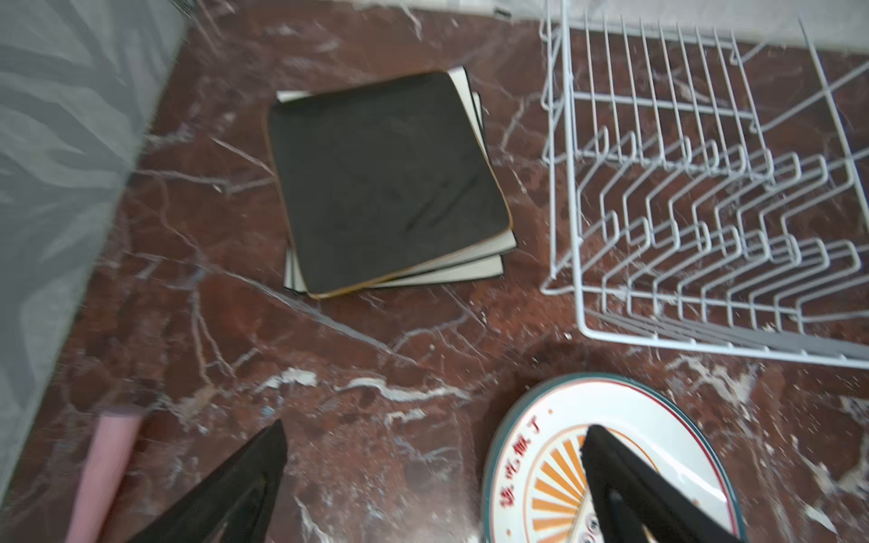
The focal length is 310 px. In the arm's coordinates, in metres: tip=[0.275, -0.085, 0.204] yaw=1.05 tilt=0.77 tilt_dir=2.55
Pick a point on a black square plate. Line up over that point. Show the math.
Black square plate: pixel (385, 184)
Spot straight below the gripper: (416, 397)
Offset right in the image: about -0.033 m
Offset up in the image: about 0.188 m
Image right, in the arm's axes = (cos(yaw), sin(yaw)) = (cos(1.05), sin(1.05)) = (0.498, 0.867)
Image up, in the arm's axes = (-sin(yaw), cos(yaw)) = (-0.867, 0.498)
Move = offset right * image right + offset up * image up = -0.033 * (0.498, 0.867) + 0.188 * (-0.867, 0.498) = (-0.179, 0.065) m
New position = tip + move = (0.275, -0.085) + (-0.179, 0.065) = (0.096, -0.020) m
Distance to move = sqrt((-0.179)^2 + 0.065^2) = 0.190 m
Already lined up (within 0.02 m)? 0.190 >= 0.02, so no
